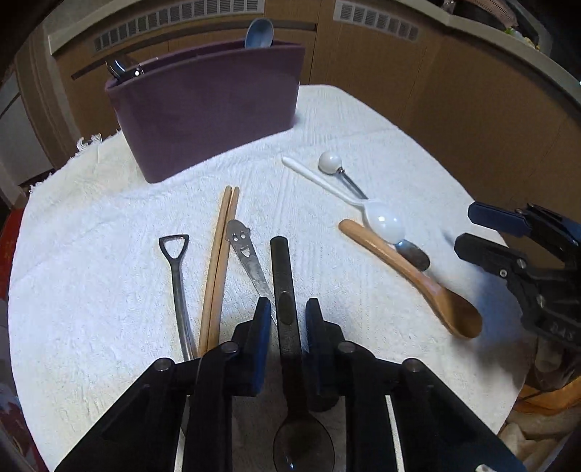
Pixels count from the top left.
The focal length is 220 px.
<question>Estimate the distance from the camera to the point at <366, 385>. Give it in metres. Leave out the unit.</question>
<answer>0.058</answer>
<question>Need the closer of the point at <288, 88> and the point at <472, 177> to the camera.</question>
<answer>point at <288, 88></answer>
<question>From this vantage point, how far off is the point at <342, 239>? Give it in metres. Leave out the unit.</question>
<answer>0.165</answer>
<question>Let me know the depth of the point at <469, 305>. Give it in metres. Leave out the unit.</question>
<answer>0.133</answer>
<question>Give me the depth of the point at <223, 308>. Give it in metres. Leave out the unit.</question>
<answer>0.132</answer>
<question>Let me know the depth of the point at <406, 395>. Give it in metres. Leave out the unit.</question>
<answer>0.054</answer>
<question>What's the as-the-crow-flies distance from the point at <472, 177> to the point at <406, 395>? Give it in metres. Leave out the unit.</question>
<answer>0.764</answer>
